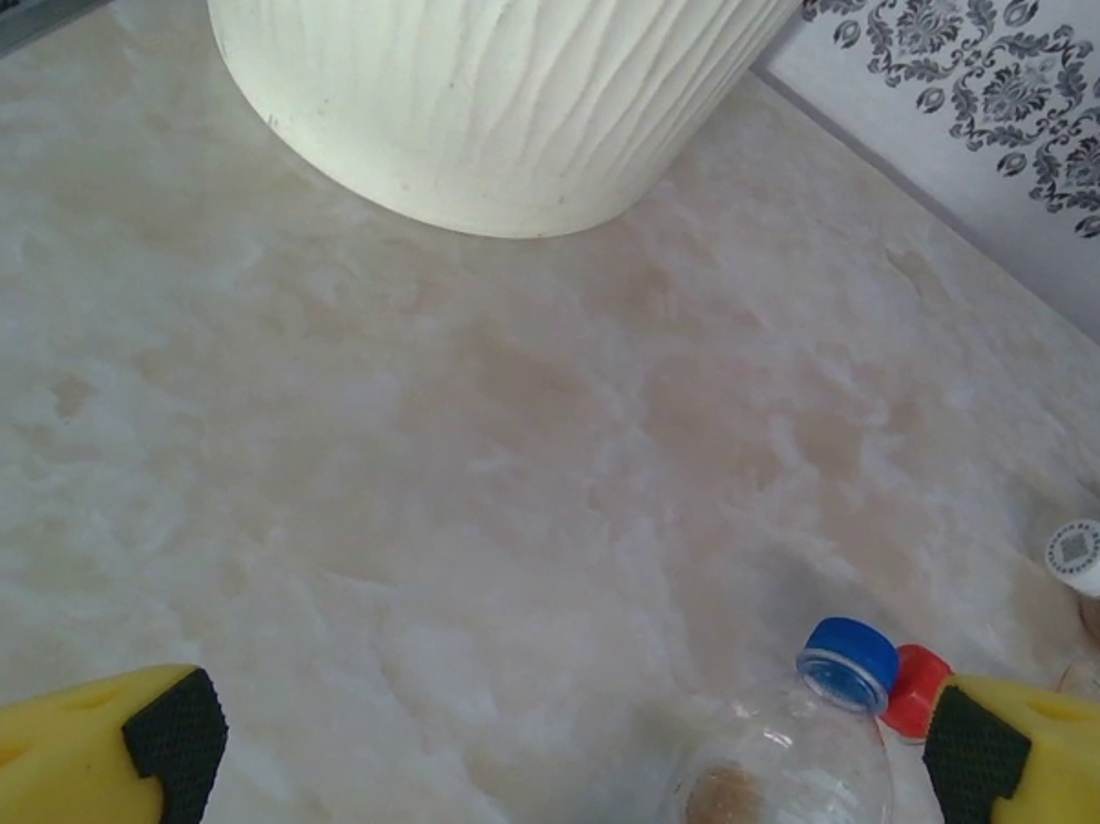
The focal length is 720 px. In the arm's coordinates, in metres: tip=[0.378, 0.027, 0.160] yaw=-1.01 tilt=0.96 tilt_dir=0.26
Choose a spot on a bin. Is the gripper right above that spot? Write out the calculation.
Bin: pixel (488, 92)
Where the gripper would land: (380, 750)
Gap right in the image ≈ -0.003 m
Gap up in the image ≈ 0.191 m
Image right, in the arm's axes = (cos(yaw), sin(yaw)) = (cos(-1.01), sin(-1.01)) = (0.532, -0.847)
Image up, in the arm's axes = (-sin(yaw), cos(yaw)) = (0.847, 0.532)
Move = gap right × image right + gap up × image up = -0.003 × (0.532, -0.847) + 0.191 × (0.847, 0.532) = (0.160, 0.104) m
Target = tip + move = (0.378, 0.027) + (0.160, 0.104) = (0.538, 0.131) m
Distance to move = √(0.160² + 0.104²) = 0.191 m
Lined up (within 0.02 m)? 0.191 ≥ 0.02, so no
